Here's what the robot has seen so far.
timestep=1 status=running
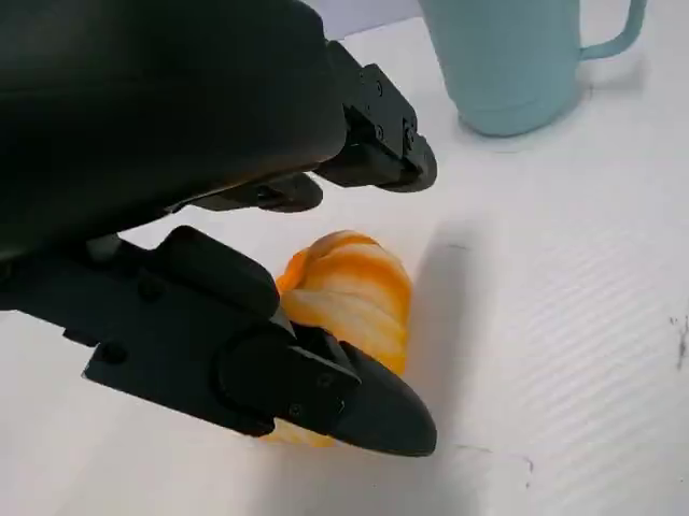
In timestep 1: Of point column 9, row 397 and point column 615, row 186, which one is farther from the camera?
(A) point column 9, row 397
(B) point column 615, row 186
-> A
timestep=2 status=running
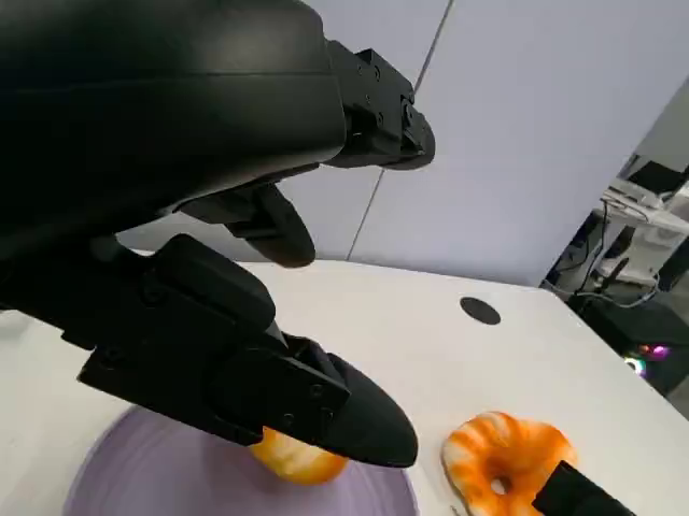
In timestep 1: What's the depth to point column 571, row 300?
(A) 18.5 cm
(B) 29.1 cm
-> A
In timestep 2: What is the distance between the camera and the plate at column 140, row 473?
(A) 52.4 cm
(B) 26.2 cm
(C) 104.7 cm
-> B
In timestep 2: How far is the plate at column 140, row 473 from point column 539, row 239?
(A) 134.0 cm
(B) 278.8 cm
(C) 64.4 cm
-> C
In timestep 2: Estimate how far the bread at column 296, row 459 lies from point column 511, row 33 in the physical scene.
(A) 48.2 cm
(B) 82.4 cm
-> A
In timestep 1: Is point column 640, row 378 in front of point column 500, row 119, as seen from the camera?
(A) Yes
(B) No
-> A
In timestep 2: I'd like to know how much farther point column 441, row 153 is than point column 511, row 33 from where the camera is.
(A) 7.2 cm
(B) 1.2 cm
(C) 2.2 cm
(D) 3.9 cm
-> A
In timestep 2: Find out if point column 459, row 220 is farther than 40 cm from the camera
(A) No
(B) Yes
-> B
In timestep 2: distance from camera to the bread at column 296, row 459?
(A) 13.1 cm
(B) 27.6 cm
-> B
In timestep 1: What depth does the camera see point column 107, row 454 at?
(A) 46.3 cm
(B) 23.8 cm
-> B
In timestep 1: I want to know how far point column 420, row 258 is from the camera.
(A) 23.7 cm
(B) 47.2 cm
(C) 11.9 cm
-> A
